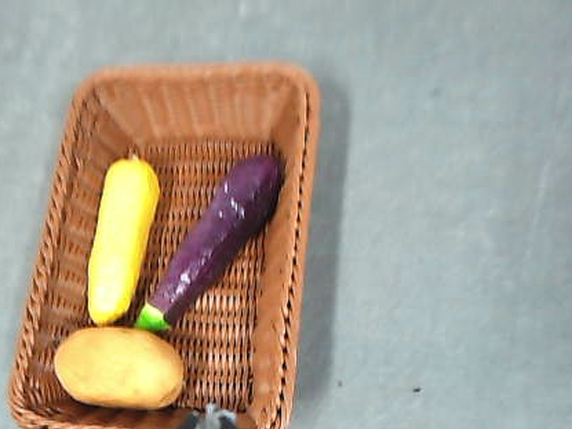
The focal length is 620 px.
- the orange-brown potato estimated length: 8.8 centimetres
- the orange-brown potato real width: 5.4 centimetres
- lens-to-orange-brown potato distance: 40.7 centimetres
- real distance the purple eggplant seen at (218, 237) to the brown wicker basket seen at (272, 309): 6.7 centimetres
